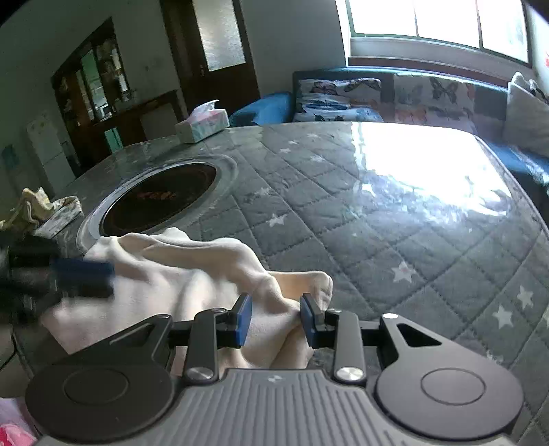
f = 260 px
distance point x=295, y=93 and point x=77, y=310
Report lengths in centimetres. Around 186.7 centimetres.
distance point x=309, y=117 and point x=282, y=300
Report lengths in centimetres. Around 154.7 centimetres.
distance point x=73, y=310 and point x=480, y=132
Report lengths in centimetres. Around 202.4 centimetres.
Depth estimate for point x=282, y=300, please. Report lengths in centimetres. Approximately 15.2 centimetres.
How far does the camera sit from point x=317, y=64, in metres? Roughly 1.575 metres.
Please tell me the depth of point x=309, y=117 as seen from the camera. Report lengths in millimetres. About 1461 millimetres.
